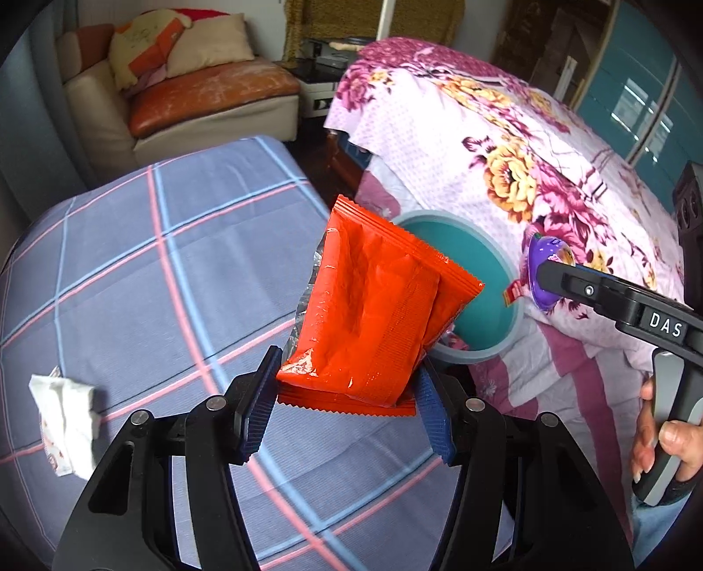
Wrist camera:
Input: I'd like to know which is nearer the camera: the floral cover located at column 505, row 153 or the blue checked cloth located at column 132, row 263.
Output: the blue checked cloth
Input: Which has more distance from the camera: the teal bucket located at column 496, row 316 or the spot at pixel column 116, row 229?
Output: the teal bucket located at column 496, row 316
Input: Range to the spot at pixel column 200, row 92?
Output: ~65.8 centimeters
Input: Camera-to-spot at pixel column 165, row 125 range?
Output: ~62.9 centimeters
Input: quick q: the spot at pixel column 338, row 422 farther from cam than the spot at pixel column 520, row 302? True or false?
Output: false
